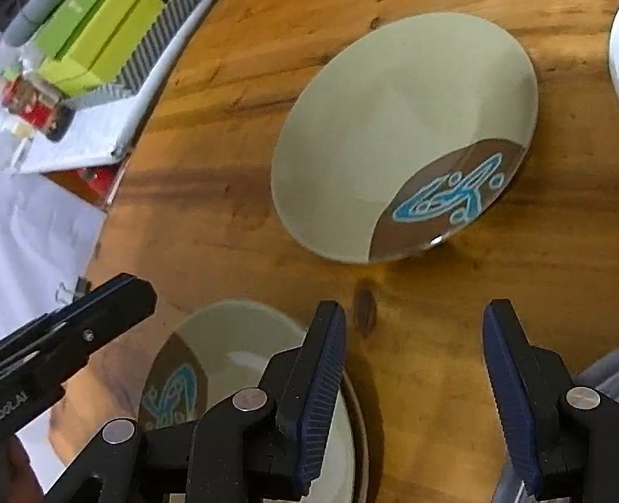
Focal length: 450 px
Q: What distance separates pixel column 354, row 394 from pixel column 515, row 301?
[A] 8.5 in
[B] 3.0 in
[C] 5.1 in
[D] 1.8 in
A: [B] 3.0 in
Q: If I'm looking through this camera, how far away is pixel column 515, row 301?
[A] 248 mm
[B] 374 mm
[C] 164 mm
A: [C] 164 mm
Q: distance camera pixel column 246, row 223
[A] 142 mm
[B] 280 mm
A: [B] 280 mm
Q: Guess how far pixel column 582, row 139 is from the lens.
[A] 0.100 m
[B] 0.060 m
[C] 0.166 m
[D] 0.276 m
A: [C] 0.166 m
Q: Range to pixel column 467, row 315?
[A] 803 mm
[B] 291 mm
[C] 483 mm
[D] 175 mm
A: [D] 175 mm
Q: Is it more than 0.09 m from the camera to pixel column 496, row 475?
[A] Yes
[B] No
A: [A] Yes
